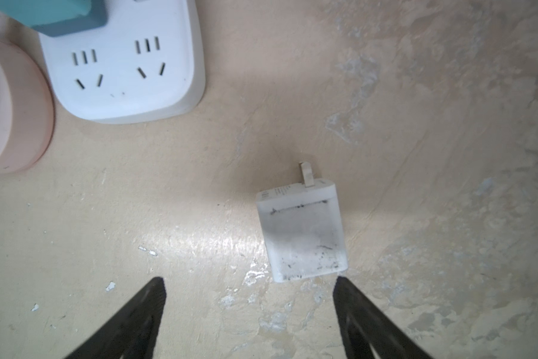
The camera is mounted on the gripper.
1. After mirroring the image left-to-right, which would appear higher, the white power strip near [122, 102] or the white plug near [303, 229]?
The white power strip.
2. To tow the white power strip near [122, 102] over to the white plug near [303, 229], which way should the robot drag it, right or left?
Right.
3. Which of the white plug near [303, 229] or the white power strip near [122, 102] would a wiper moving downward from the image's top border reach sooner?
The white power strip.
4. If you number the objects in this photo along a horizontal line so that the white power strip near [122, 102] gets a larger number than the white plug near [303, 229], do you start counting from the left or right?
Right.
